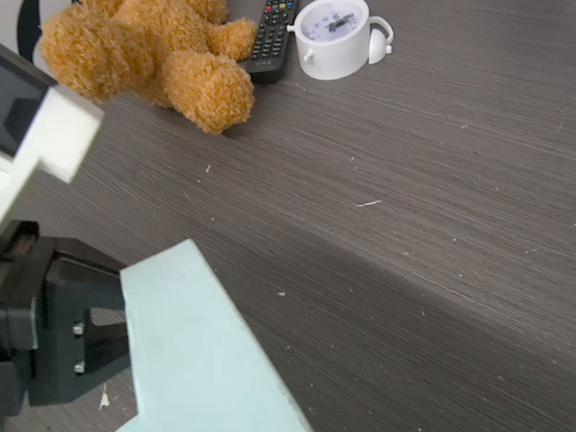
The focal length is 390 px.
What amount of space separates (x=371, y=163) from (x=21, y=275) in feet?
1.041

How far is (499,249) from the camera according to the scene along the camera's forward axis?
32.2 centimetres

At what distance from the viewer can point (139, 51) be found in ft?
1.404

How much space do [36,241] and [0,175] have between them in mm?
44

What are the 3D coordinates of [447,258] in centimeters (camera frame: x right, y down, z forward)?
(13.5, 3.6, 32.7)

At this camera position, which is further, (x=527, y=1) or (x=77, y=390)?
(x=527, y=1)

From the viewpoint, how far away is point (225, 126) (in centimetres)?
42.9

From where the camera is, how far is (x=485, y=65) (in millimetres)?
442

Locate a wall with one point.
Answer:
[202,380]

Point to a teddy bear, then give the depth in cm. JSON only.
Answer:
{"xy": [150, 41], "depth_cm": 45.9}

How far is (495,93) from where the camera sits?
41.6 cm

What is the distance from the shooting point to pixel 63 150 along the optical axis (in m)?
0.164

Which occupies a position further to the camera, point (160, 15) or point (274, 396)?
point (160, 15)

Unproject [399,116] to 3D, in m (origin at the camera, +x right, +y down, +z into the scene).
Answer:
(0.117, -0.095, 0.429)

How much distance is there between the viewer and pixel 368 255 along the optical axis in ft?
1.134

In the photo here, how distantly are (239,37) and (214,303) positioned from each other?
44.2 cm

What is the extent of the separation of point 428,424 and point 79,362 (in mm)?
227

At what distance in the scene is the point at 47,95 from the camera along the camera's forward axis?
0.159 m

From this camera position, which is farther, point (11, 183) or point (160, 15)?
point (160, 15)
